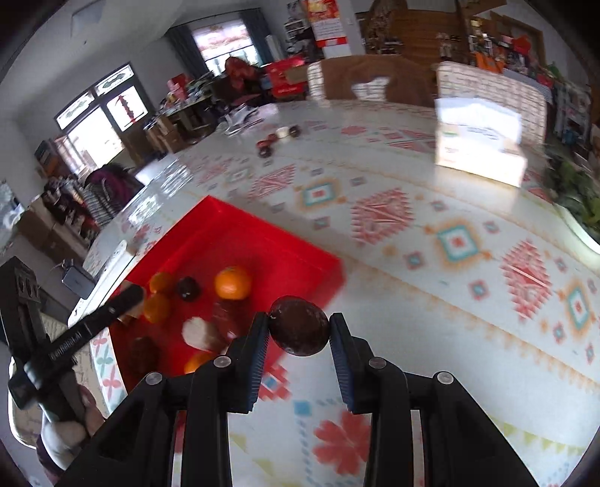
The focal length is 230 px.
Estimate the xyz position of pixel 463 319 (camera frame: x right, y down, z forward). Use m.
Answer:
(0.139, 0.051, 0.150)

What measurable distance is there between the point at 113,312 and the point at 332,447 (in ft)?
0.665

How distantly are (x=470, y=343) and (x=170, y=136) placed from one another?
4.519m

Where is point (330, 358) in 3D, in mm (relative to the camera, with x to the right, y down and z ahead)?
(27, 79, 169)

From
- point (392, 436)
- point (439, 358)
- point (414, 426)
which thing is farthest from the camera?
point (439, 358)

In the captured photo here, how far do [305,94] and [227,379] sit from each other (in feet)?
9.077

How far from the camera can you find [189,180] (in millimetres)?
472

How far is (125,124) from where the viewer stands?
10.432ft

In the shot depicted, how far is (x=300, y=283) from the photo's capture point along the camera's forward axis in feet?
0.710

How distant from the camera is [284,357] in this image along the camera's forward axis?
17.9cm

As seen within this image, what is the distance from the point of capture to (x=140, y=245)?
36.9cm

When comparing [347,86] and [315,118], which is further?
[347,86]

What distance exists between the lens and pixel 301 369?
16.9 centimetres

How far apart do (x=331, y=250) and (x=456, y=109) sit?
0.271m

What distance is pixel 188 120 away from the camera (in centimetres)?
325.5

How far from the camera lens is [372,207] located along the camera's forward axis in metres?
0.255

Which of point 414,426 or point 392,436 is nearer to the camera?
point 392,436

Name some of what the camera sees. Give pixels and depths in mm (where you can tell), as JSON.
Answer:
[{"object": "white box", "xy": [480, 142]}, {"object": "dark maroon fruit", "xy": [299, 330], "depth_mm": 114}]
